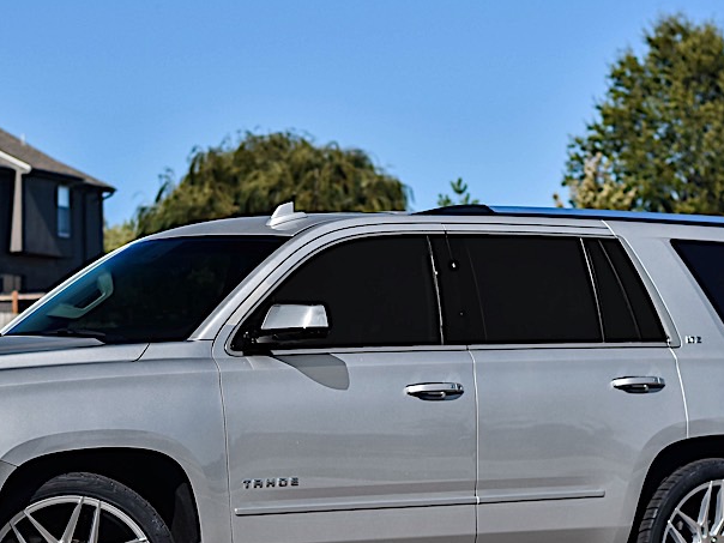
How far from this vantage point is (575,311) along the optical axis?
9786 mm

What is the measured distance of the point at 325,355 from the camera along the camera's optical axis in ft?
29.3

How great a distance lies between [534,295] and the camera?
9662 millimetres

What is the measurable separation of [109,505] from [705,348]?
10.8 feet

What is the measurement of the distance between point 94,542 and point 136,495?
0.87ft

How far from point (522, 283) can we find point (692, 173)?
65.9m

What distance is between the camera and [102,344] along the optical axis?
8654mm

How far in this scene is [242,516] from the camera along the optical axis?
8598mm

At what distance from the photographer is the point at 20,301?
56.8 m

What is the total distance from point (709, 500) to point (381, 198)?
46921 millimetres

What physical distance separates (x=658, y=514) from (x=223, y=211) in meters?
46.3

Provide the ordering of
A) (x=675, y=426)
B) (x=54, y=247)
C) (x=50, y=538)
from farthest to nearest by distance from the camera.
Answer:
(x=54, y=247)
(x=675, y=426)
(x=50, y=538)

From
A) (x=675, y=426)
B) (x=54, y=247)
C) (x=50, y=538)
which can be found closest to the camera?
(x=50, y=538)

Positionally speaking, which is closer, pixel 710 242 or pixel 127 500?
pixel 127 500

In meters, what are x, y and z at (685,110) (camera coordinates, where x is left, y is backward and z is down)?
(-11.79, -73.93, -5.85)

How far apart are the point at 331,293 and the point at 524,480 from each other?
125cm

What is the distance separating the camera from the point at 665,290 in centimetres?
1007

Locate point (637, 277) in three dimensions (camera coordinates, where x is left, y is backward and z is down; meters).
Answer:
(-1.37, -10.05, 0.03)

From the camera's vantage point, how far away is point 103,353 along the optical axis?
28.0ft

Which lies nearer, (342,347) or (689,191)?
(342,347)

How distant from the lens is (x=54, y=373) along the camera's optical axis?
833 cm

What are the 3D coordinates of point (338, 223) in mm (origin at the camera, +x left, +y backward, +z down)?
(110, -9358, -224)

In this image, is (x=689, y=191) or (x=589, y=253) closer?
(x=589, y=253)
